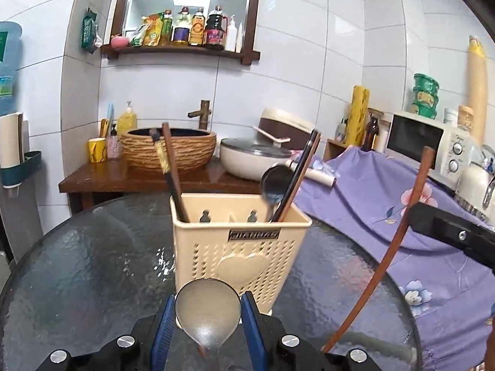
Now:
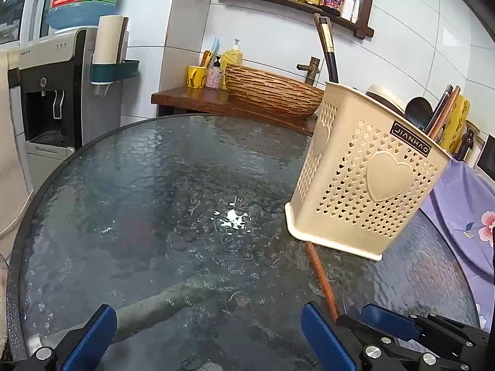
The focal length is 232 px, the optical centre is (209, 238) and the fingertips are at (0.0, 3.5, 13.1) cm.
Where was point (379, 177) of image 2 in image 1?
[233, 273]
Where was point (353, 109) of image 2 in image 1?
[186, 239]
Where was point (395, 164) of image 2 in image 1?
[244, 260]
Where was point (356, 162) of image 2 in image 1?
[205, 272]
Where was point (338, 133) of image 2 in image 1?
[181, 257]
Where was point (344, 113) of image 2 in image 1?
[180, 243]
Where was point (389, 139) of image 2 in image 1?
[229, 244]
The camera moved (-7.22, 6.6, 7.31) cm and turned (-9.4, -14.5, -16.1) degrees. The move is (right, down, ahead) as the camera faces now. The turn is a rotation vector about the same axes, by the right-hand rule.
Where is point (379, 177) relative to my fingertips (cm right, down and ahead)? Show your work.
Match in image 1: (233, 273)
Lens distortion: too large to triangulate
Estimated depth ≈ 15.9 cm
Right of the camera ≈ 15.0 cm
Down from the camera ≈ -5.3 cm
Offset = (right, down, depth) - fingertips = (15.0, -5.3, 15.9) - (0.0, 3.5, 13.1) = (15.0, -8.8, 2.8) cm
Between the fingers? no
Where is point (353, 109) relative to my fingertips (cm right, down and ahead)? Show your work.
Match in image 1: (186, 239)
Lens distortion: too large to triangulate
Estimated depth ≈ 12.9 cm
Right of the camera ≈ 10.8 cm
Down from the camera ≈ -9.7 cm
Offset = (right, down, depth) - fingertips = (10.8, -9.7, 12.9) - (0.0, 3.5, 13.1) = (10.8, -13.2, -0.2) cm
Between the fingers? no
